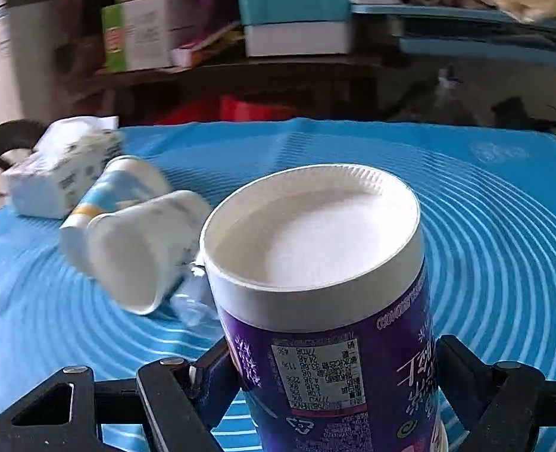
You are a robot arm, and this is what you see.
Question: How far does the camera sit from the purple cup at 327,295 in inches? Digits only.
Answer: 3.3

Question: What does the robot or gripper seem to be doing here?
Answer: Grasping an upright container

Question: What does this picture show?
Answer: A purple container with a white lid stands upright between two black gripper fingers, with a blue surface patterned with curved lines behind it.

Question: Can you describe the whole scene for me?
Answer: Black gripper fingers sit on either side of a white-lidded container with a purple label, close to the camera. Behind it is a blue surface with curved line patterns, where a few blurry white containers and a box-like item sit on the left. Farther back, a dark shelf area holds some out-of-focus items.

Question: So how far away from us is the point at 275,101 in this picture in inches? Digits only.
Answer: 46.0

